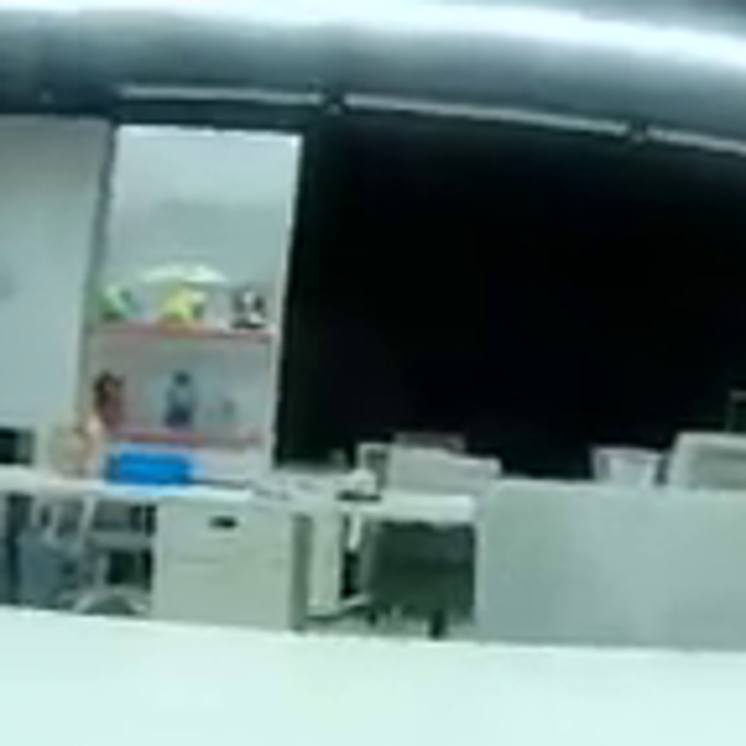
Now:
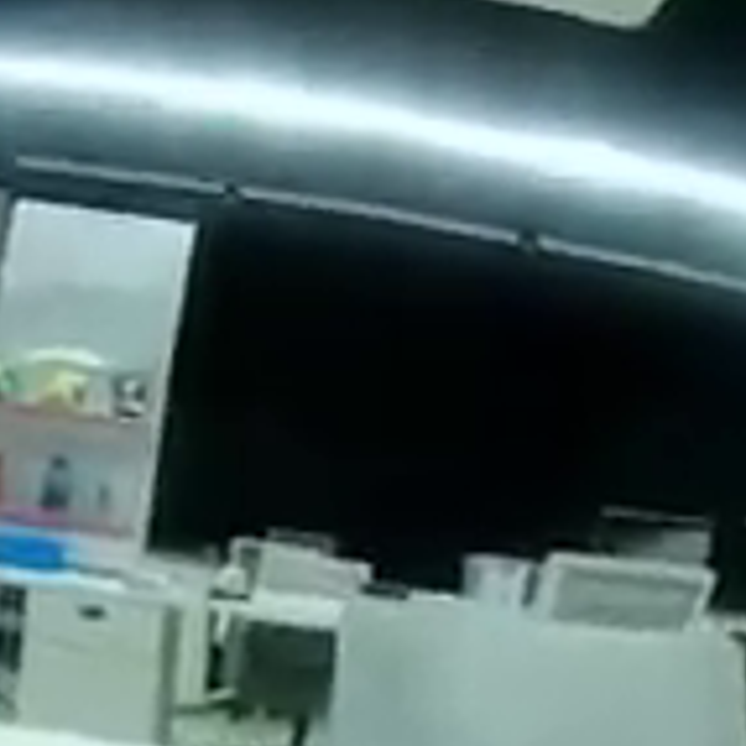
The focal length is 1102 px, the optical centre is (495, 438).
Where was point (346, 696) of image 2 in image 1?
[486, 592]
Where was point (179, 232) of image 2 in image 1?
[286, 144]
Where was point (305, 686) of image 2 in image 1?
[442, 581]
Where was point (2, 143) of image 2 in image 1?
[99, 73]
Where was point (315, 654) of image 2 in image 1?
[451, 550]
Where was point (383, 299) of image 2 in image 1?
[496, 198]
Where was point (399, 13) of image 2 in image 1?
out of view
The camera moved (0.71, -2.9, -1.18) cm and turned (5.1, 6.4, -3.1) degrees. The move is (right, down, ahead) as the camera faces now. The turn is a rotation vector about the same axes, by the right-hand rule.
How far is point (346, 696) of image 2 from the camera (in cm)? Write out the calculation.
In image 1: (486, 592)
Lens distortion: small
Without the rotation = (486, 592) rotated by (-5.1, -6.4, 3.1) degrees = (350, 691)
Disparity in y = 691 - 696 = -5 px, too small to triangulate
Depth by eye ≈ 104.5 cm
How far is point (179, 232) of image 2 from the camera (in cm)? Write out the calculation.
In image 1: (286, 144)
Lens distortion: too large to triangulate
Depth by eye ≈ 404.5 cm
